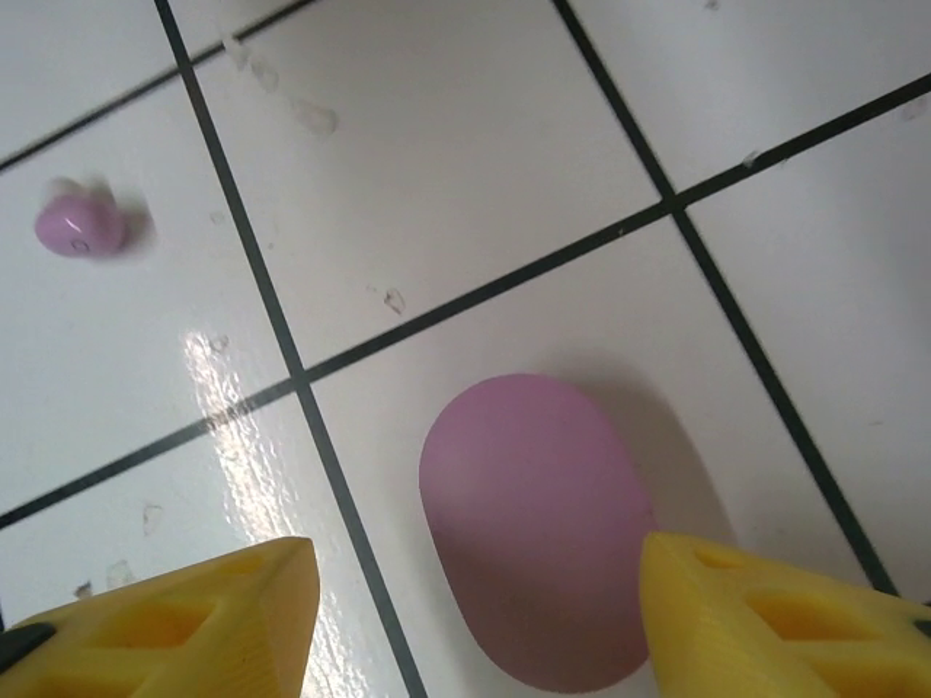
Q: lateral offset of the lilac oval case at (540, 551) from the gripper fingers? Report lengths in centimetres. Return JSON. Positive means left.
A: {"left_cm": -1.2}
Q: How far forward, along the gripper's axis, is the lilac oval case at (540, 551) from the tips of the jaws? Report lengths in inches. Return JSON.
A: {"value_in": 0.4}
